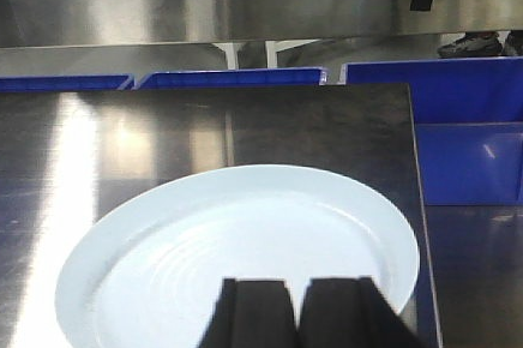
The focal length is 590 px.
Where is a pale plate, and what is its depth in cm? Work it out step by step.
Pixel: (140, 280)
Endpoints: (63, 331), (391, 205)
Apparent size = √((391 − 63)² + (331 − 205)²) = 351 px
True size ≈ 18.1 cm
Depth = focal length × true size / apparent size = 590 × 18.1 / 351 = 30.4 cm
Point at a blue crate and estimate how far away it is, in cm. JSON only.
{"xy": [514, 130], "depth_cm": 101.1}
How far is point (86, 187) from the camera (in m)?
0.431
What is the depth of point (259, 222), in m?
0.365
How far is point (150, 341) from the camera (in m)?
0.286
